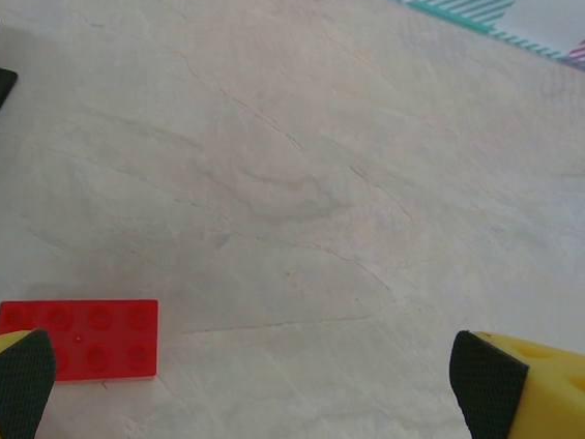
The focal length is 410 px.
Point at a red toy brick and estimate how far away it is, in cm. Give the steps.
Location: (104, 339)
Edges: (75, 300), (76, 380)
Size in the image = sqrt((76 - 75)^2 + (380 - 300)^2) = 80 px
True size ≈ 3.1 cm
Depth = focal length * true size / size in the image = 410 * 3.1 / 80 = 15.9 cm
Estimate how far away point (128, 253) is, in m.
0.206
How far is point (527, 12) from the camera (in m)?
0.386
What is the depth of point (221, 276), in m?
0.211
